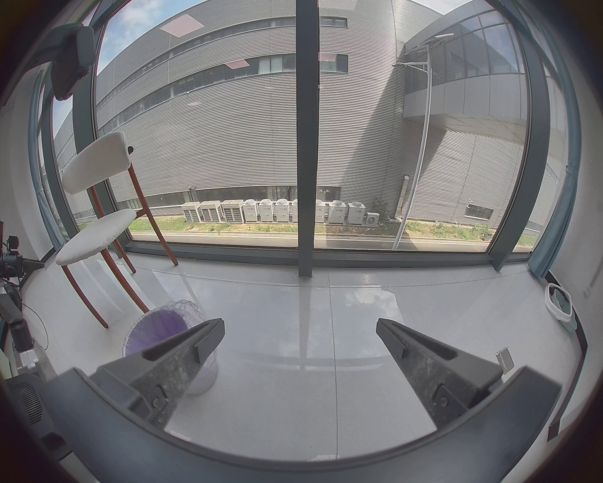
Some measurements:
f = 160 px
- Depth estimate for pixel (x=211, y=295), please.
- It's roughly 67.3 cm from the lens.
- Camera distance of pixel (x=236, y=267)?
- I'd say 82.3 cm.
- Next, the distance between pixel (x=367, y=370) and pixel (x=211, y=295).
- Looks like 69.3 cm.
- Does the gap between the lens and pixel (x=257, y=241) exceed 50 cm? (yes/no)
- yes
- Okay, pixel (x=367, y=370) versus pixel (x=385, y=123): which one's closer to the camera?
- Pixel (x=367, y=370), it seems.
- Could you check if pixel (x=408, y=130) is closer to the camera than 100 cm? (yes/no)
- yes
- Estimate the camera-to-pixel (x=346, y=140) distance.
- That's 58.5 cm.
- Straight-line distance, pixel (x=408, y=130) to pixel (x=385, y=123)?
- roughly 11.0 cm
